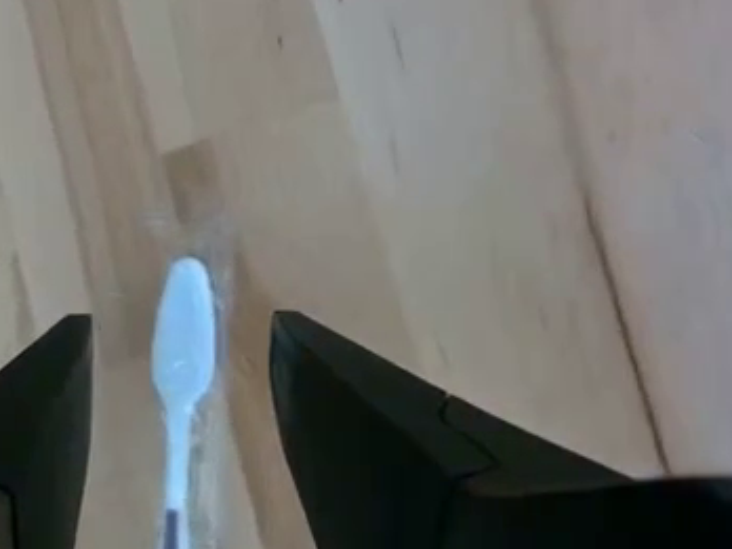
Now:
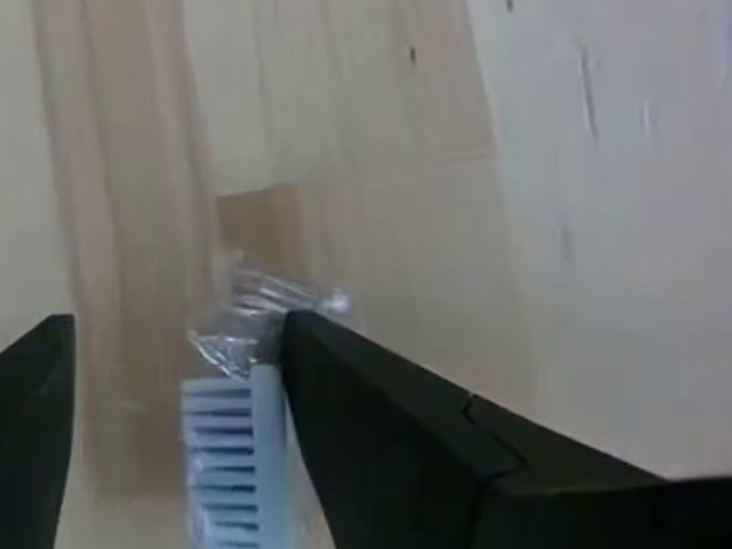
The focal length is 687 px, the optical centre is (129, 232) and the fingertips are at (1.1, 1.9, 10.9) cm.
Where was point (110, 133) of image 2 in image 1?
[90, 119]
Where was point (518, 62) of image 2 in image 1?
[350, 35]
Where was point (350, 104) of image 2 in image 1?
[242, 79]
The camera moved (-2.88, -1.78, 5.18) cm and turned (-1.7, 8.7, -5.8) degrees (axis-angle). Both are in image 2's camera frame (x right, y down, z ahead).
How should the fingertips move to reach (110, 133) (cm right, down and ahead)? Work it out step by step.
Same point in image 1: (90, 119)
Lens distortion: small
Corrected for the turn = (90, 119) rotated by (1.7, -8.7, 5.8) degrees = (-4, 87)
Disparity in x = -4 − 110 = -114 px
Pixels from centre = -4 − 129 = -133 px
Depth = (focal length × move right − pixels from centre × move ahead) / disparity = (687 × (-2.88) − (-133) × 5.18) / (-114) = (-1978.56 − (-688.94)) / (-114) = -1289.62 / (-114) = 11.3 cm
Right of the camera = (x − centre x) × depth / focal length = (110 − 129) × 11.3 / 687 = -0.3 cm
Down from the camera = (y − centre y) × depth / focal length = (133 − 232) × 11.3 / 687 = -1.6 cm
Offset = (right, down, depth) − fingertips = (-0.3, -1.6, 11.3) − (1.1, 1.9, 10.9) = (-1.4, -3.5, 0.4) cm
Is that point where the fingertips would close? no
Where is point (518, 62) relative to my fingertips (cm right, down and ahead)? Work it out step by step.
Same point in image 1: (350, 35)
Lens distortion: small
Corrected for the turn = (350, 35) rotated by (1.7, -8.7, 5.8) degrees = (260, 38)
Disparity in x = 260 − 518 = -258 px
Pixels from centre = 260 − 129 = 131 px
Depth = (focal length × move right − pixels from centre × move ahead) / disparity = (687 × (-2.88) − 131 × 5.18) / (-258) = (-1978.56 − 678.58) / (-258) = -2657.14 / (-258) = 10.3 cm
Right of the camera = (x − centre x) × depth / focal length = (518 − 129) × 10.3 / 687 = 5.8 cm
Down from the camera = (y − centre y) × depth / focal length = (62 − 232) × 10.3 / 687 = -2.5 cm
Offset = (right, down, depth) − fingertips = (5.8, -2.5, 10.3) − (1.1, 1.9, 10.9) = (4.7, -4.4, -0.6) cm
Is that point where the fingertips would close? no
